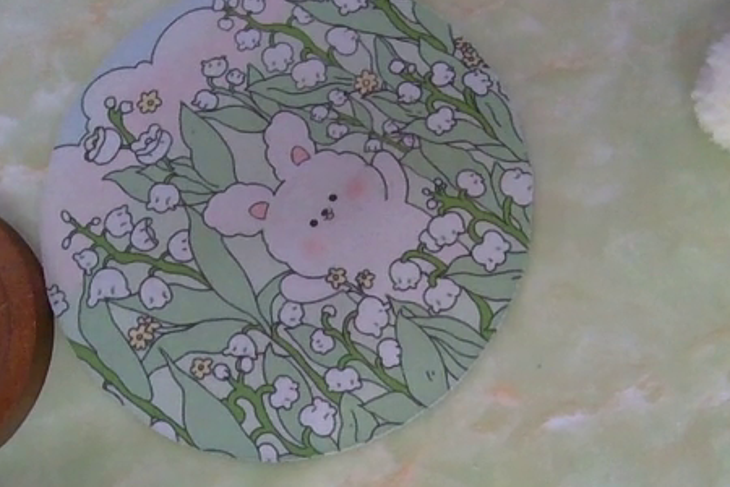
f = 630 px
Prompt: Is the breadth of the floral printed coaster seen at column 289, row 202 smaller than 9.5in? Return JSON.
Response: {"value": true}

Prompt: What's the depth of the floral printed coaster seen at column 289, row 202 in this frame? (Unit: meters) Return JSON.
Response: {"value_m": 0.227}

